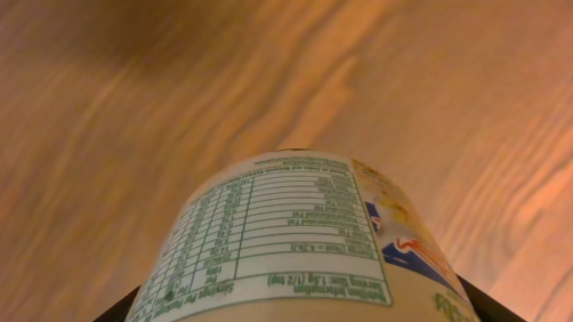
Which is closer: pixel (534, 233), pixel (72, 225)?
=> Between pixel (534, 233) and pixel (72, 225), the one more in the foreground is pixel (72, 225).
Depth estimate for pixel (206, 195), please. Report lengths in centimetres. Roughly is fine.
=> From where the picture was taken, pixel (206, 195) is about 9 centimeters away.
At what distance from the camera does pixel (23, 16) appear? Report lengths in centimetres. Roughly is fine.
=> As far as I can tell, pixel (23, 16) is 23 centimeters from the camera.
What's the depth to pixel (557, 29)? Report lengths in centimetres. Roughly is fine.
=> The z-distance from the camera to pixel (557, 29) is 30 centimeters.
